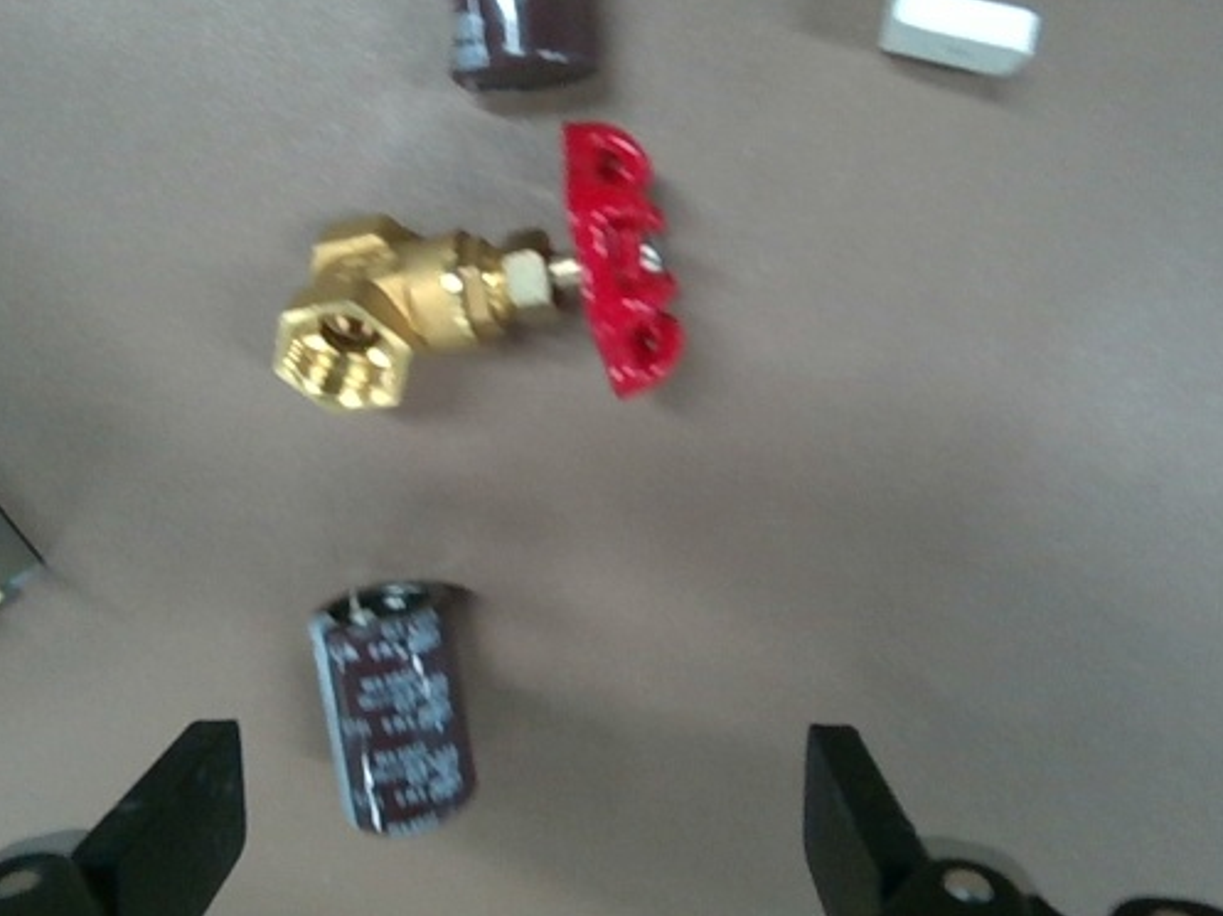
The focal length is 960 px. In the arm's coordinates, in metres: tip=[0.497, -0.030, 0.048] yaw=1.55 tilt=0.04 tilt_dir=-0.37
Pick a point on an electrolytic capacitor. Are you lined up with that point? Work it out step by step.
Electrolytic capacitor: at (394, 705)
Going straight down, the gripper lands at: (543, 652)
Error right in the picture: about -0.029 m
Error up in the picture: about -0.001 m
Picture right, in the arm's axes = (cos(yaw), sin(yaw)) = (cos(1.55), sin(1.55)) = (0.021, 1.000)
Picture up, in the arm's axes = (-sin(yaw), cos(yaw)) = (-1.000, 0.021)
Move = error right * picture right + error up * picture up = -0.029 * (0.021, 1.000) + (-0.001) * (-1.000, 0.021) = (0.000, -0.029) m
New position = tip + move = (0.497, -0.030) + (0.000, -0.029) = (0.497, -0.059) m
Length of the move = sqrt(0.000^2 + (-0.029)^2) = 0.029 m
Lined up (within 0.02 m)? 0.029 >= 0.02, so no
